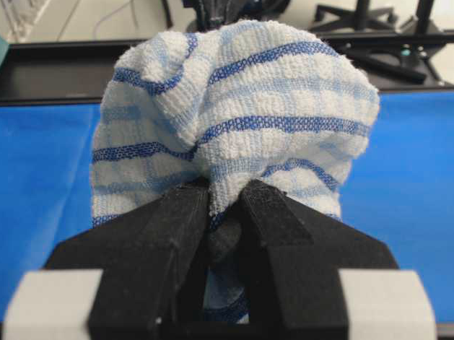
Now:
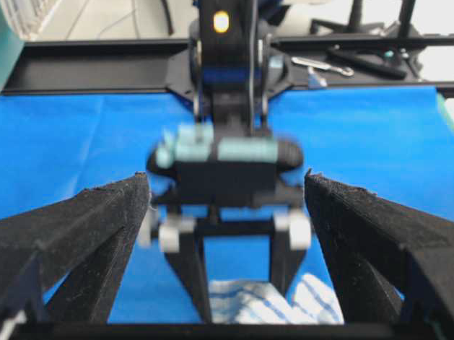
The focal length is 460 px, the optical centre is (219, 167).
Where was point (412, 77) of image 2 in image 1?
[432, 80]
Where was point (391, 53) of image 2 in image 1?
[408, 52]
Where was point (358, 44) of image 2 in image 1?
[371, 42]
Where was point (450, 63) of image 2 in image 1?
out of view
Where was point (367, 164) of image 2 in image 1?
[386, 185]
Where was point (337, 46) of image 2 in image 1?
[348, 45]
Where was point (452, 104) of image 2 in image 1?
out of view
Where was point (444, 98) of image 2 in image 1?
out of view
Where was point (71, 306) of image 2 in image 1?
on the gripper
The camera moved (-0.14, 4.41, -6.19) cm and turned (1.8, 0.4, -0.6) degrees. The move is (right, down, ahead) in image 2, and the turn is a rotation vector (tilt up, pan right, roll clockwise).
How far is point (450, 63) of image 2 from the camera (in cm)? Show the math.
Same point in image 1: out of view, so can't triangulate
Depth by eye ~ 81.4 cm
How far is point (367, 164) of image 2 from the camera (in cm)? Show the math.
Same point in image 1: (386, 185)
Lens distortion: small
Without the rotation = (386, 185) rotated by (-1.8, -0.4, 0.6) degrees = (382, 201)
Parallax in y = 201 - 164 = 37 px
Pixels from centre = 201 - 167 = 34 px
Depth = (focal length * move down - pixels from centre * move ahead) / parallax = (460 * 4.41 - 34 * (-6.19)) / 37 = (2028.6 - (-210.46)) / 37 = 2239.06 / 37 = 60.5 cm
